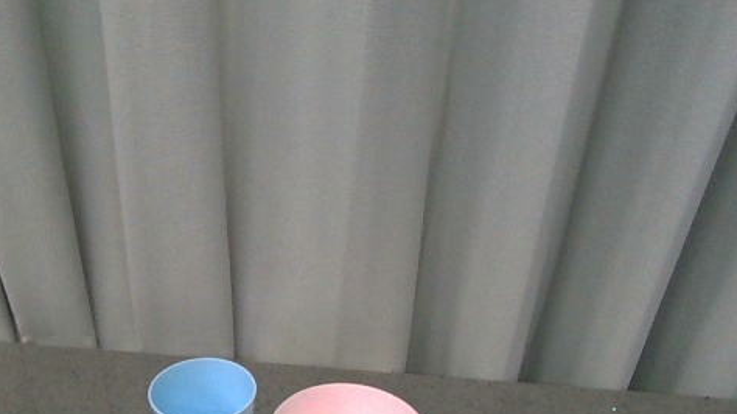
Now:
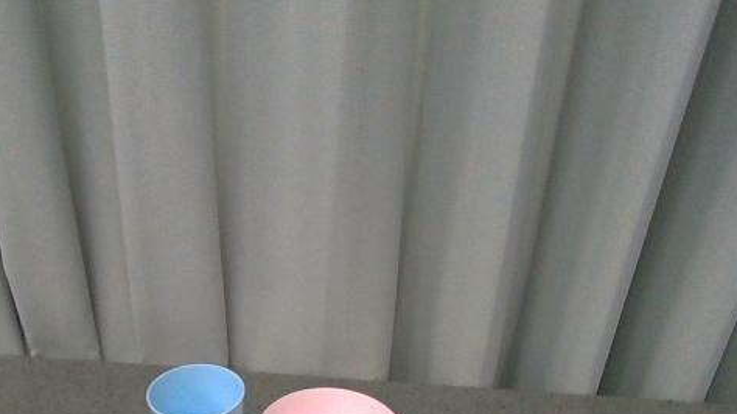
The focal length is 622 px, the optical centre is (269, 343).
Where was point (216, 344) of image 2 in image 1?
[222, 333]
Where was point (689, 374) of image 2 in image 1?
[729, 370]
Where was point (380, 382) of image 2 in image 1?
[397, 374]
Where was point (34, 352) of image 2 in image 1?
[26, 339]
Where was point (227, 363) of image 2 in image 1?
[234, 353]
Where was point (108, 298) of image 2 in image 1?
[105, 282]
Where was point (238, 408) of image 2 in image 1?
[249, 408]
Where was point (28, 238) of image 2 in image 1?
[18, 217]
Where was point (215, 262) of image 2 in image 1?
[221, 245]
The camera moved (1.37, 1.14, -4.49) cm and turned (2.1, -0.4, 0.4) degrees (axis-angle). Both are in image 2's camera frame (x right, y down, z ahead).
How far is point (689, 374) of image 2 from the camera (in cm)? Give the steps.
Same point in image 1: (729, 370)
Lens distortion: small
Corrected for the turn = (729, 370) rotated by (-2.1, 0.4, -0.4) degrees = (737, 390)
Disparity in x = 737 − 689 = 48 px
Pixels from centre = 737 − 269 = 468 px
Depth = (focal length × move right − pixels from centre × move ahead) / disparity = (622 × 1.37 − 468 × (-4.49)) / 48 = (852.14 − (-2101.32)) / 48 = 2953.46 / 48 = 61.5 cm
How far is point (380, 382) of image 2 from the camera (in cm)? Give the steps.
Same point in image 1: (397, 374)
Lens distortion: small
Corrected for the turn = (397, 374) rotated by (-2.1, 0.4, -0.4) degrees = (402, 396)
Disparity in x = 402 − 380 = 22 px
Pixels from centre = 402 − 269 = 133 px
Depth = (focal length × move right − pixels from centre × move ahead) / disparity = (622 × 1.37 − 133 × (-4.49)) / 22 = (852.14 − (-597.17)) / 22 = 1449.31 / 22 = 65.9 cm
